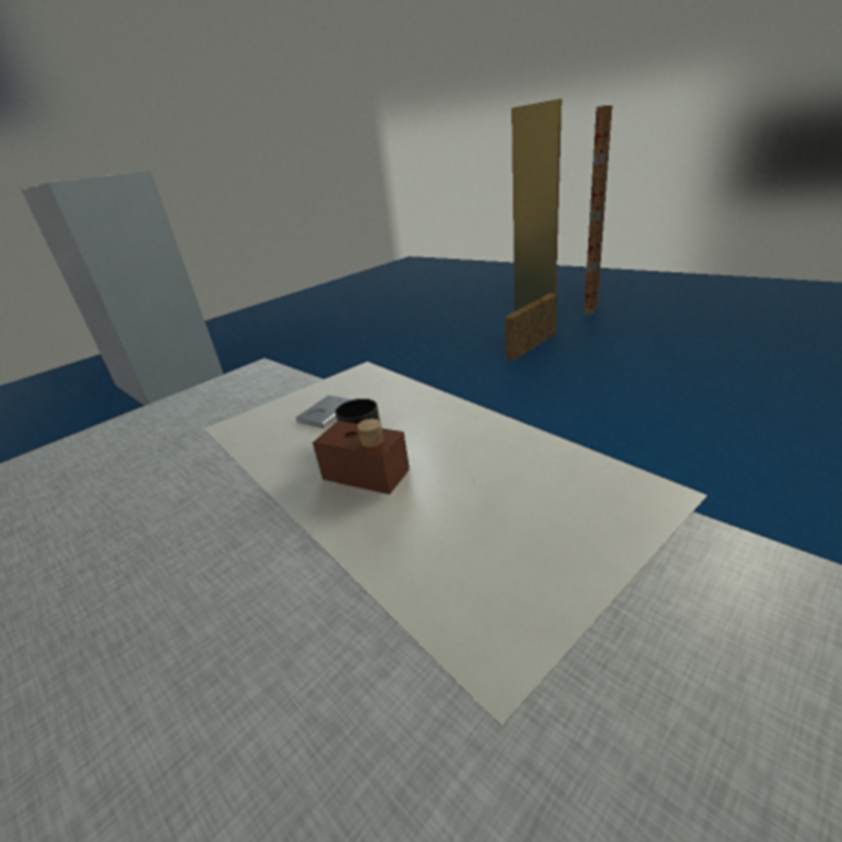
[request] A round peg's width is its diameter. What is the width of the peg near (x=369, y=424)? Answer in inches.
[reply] 1 in
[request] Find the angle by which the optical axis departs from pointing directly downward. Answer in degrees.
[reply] 60°
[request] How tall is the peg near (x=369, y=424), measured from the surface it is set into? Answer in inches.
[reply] 1 in
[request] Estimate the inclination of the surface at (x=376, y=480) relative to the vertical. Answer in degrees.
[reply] 0°
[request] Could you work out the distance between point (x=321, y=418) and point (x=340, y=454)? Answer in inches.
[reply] 7 in
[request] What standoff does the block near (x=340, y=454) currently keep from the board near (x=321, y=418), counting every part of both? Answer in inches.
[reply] 4 in
